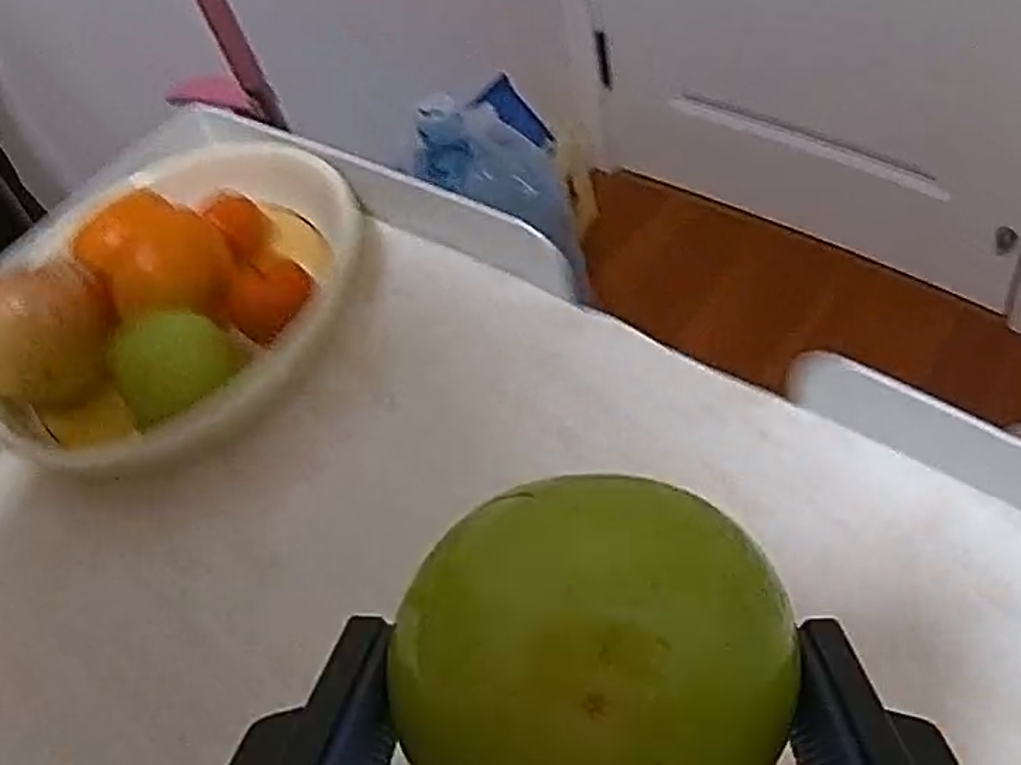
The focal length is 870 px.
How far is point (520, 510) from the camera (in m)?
0.10
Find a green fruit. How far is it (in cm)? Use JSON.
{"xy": [596, 645], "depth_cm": 9.0}
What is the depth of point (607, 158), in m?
1.57
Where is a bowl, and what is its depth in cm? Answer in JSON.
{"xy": [298, 181], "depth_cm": 39.7}
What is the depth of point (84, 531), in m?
0.31
